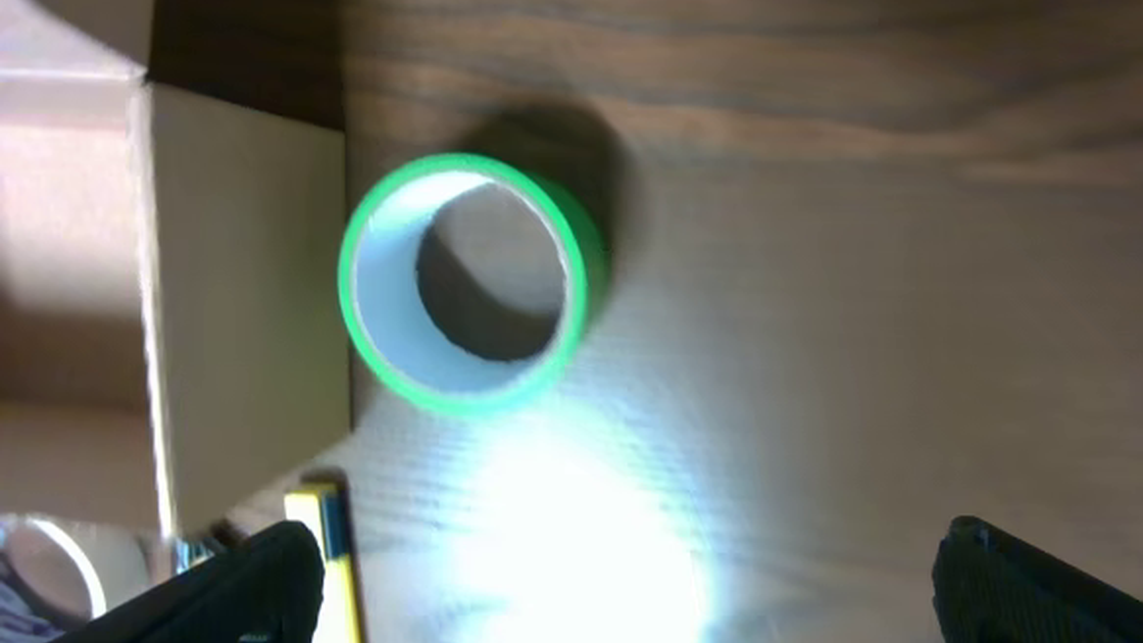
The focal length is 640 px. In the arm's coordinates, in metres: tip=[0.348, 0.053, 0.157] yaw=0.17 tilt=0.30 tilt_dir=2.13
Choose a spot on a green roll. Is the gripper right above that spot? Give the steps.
Green roll: pixel (459, 383)
Where the gripper would land: (673, 361)
Offset right in the picture ≈ -0.080 m
Offset up in the picture ≈ -0.005 m
Picture right, in the arm's axes = (cos(yaw), sin(yaw)) = (cos(0.17), sin(0.17)) = (0.986, 0.169)
Picture up, in the arm's axes = (-sin(yaw), cos(yaw)) = (-0.169, 0.986)
Move = offset right × picture right + offset up × picture up = -0.080 × (0.986, 0.169) + (-0.005) × (-0.169, 0.986) = (-0.078, -0.018) m
New position = tip + move = (0.348, 0.053) + (-0.078, -0.018) = (0.270, 0.035) m
Length of the move = √((-0.078)² + (-0.018)²) = 0.080 m
Lined up (within 0.02 m)? 0.080 ≥ 0.02, so no
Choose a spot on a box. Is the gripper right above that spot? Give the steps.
Box: pixel (177, 344)
Where the gripper would land: (673, 361)
Offset right in the picture ≈ -0.141 m
Offset up in the picture ≈ 0.019 m
Picture right, in the arm's axes = (cos(yaw), sin(yaw)) = (cos(0.17), sin(0.17)) = (0.986, 0.169)
Picture up, in the arm's axes = (-sin(yaw), cos(yaw)) = (-0.169, 0.986)
Move = offset right × picture right + offset up × picture up = -0.141 × (0.986, 0.169) + 0.019 × (-0.169, 0.986) = (-0.142, -0.005) m
New position = tip + move = (0.348, 0.053) + (-0.142, -0.005) = (0.206, 0.048) m
Length of the move = √((-0.142)² + (-0.005)²) = 0.142 m
Lined up (within 0.02 m)? 0.142 ≥ 0.02, so no
